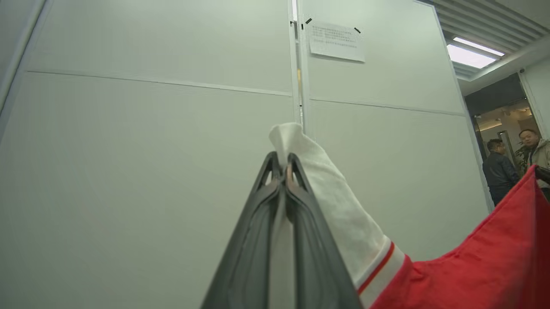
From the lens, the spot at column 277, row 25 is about 80.6 cm away.
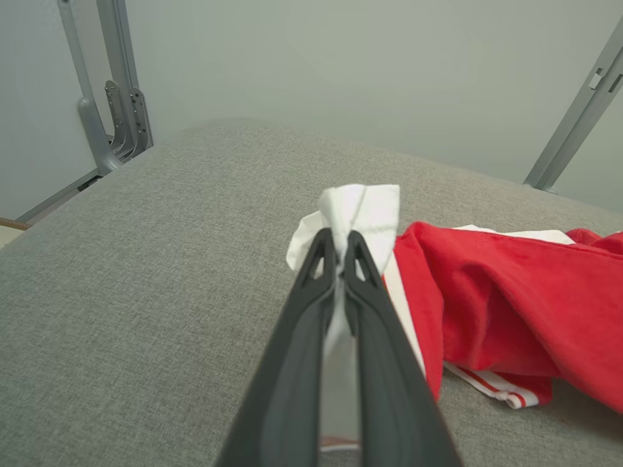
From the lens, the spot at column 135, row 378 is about 17.0 cm away.
